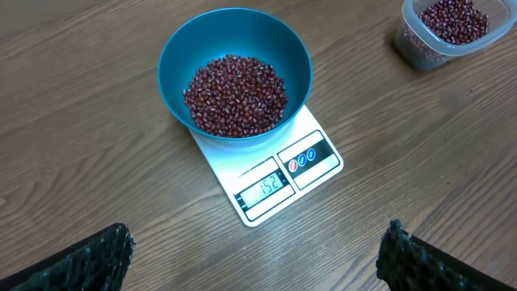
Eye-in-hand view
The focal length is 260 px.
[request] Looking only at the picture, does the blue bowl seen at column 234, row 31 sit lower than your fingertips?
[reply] No.
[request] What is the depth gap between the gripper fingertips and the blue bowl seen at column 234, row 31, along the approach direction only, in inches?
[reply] ~11.5 inches.
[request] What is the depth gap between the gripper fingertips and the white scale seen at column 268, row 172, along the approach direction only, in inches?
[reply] ~8.4 inches.
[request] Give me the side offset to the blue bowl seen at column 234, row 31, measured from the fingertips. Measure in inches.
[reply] Left by 1.3 inches.
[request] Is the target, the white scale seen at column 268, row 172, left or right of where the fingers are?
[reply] Right.
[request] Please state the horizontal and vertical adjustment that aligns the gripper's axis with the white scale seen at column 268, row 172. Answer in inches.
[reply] Right by 0.4 inches, down by 4.1 inches.
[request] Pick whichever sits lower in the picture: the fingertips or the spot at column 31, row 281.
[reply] The spot at column 31, row 281.
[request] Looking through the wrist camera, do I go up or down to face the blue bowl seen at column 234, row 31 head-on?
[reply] Up.
